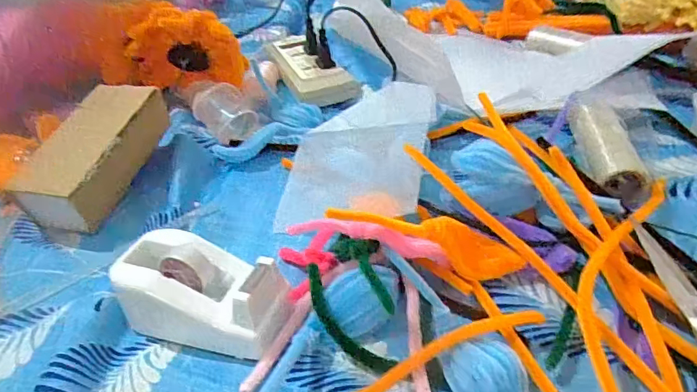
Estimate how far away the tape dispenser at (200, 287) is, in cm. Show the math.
Edges: (110, 267), (285, 321)
Physical size ≈ 11.1 cm
Size in the image = sqrt((285 - 110)^2 + (321 - 267)^2) = 183 px
Focal length ≈ 500 px
Depth = focal length * physical size / size in the image = 500 * 11.1 / 183 = 30.3 cm
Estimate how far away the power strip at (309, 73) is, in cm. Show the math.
Edges: (271, 42), (344, 101)
Physical size ≈ 10.8 cm
Size in the image = sqrt((344 - 271)^2 + (101 - 42)^2) = 94 px
Depth = focal length * physical size / size in the image = 500 * 10.8 / 94 = 57.4 cm
